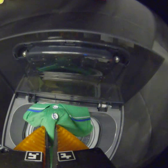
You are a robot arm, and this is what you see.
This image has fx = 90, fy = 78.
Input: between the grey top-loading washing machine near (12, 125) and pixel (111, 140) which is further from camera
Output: pixel (111, 140)
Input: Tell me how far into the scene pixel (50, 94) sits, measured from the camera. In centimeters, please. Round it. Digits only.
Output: 25
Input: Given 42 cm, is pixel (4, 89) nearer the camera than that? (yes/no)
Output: Yes.
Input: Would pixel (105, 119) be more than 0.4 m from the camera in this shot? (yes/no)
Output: No.
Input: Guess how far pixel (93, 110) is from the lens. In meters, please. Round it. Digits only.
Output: 0.28
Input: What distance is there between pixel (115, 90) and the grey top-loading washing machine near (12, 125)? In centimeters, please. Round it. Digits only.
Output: 31
